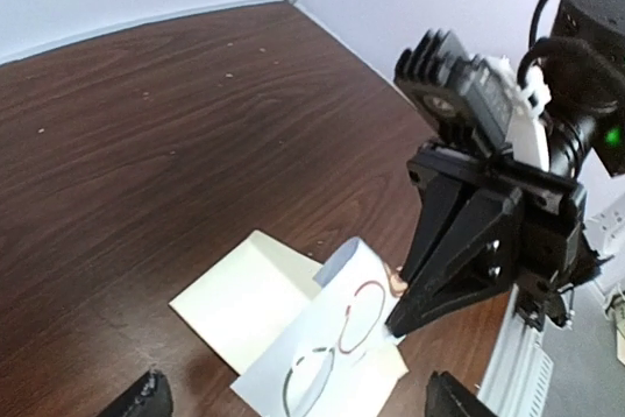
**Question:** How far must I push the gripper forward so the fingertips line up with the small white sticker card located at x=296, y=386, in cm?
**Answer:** approx. 2.4 cm

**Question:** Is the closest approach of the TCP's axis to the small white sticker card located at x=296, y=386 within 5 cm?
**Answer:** yes

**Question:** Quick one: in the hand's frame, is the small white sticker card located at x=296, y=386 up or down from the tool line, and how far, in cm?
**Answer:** down by 2.8 cm

